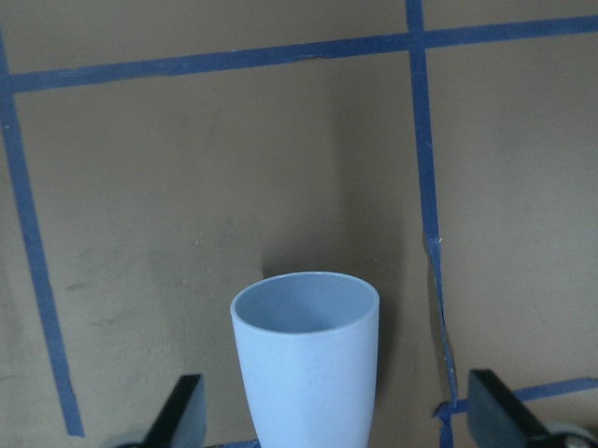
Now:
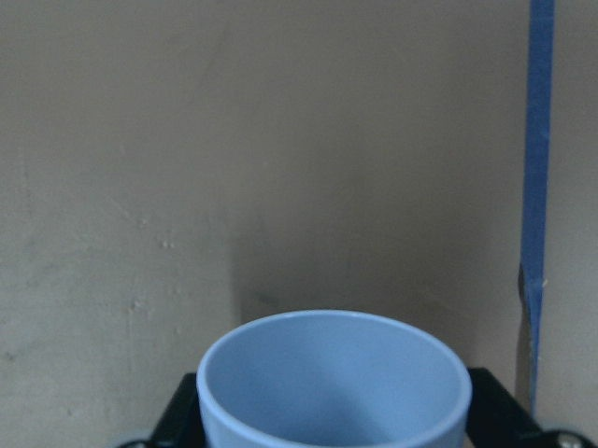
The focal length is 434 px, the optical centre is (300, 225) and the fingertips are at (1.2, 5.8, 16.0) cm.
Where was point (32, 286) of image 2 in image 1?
[118, 277]
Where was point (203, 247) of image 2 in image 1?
[220, 242]
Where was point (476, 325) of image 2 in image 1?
[400, 271]
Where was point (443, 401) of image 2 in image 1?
[364, 308]
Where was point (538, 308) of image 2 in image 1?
[438, 256]
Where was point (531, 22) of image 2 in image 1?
[412, 76]
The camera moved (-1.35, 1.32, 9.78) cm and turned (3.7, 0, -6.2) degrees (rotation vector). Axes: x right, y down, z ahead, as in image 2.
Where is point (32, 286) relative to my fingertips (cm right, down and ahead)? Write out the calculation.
In image 1: (118, 277)
Lens distortion: small
With the camera's turn undone = (118, 277) rotated by (-3.7, 0, 6.2) degrees = (110, 285)
Shift in x = 110 − 32 = 78 px
Pixels from centre = 110 − 300 = -190 px
Depth = (focal length × move right − pixels from centre × move ahead) / shift = (434 × (-1.35) − (-190) × 9.78) / 78 = (-585.9 − (-1858.2)) / 78 = 1272.3 / 78 = 16.3 cm
Right of the camera = (x − centre x) × depth / focal length = (32 − 300) × 16.3 / 434 = -10.1 cm
Down from the camera = (y − centre y) × depth / focal length = (286 − 225) × 16.3 / 434 = 2.3 cm
From the fingertips = (right, down, depth) − fingertips = (-10.1, 2.3, 16.3) − (1.2, 5.8, 16.0) = (-11.3, -3.5, 0.3) cm
Would closing now pinch that exact spot? no
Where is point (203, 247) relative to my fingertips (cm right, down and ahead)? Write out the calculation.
In image 1: (220, 242)
Lens distortion: small
With the camera's turn undone = (220, 242) rotated by (-3.7, 0, 6.2) degrees = (217, 261)
Shift in x = 217 − 203 = 14 px
Pixels from centre = 217 − 300 = -83 px
Depth = (focal length × move right − pixels from centre × move ahead) / shift = (434 × (-1.35) − (-83) × 9.78) / 14 = (-585.9 − (-811.74)) / 14 = 225.84 / 14 = 16.1 cm
Right of the camera = (x − centre x) × depth / focal length = (203 − 300) × 16.1 / 434 = -3.6 cm
Down from the camera = (y − centre y) × depth / focal length = (247 − 225) × 16.1 / 434 = 0.8 cm
From the fingertips = (right, down, depth) − fingertips = (-3.6, 0.8, 16.1) − (1.2, 5.8, 16.0) = (-4.8, -5.0, 0.1) cm
Would closing now pinch that exact spot? no
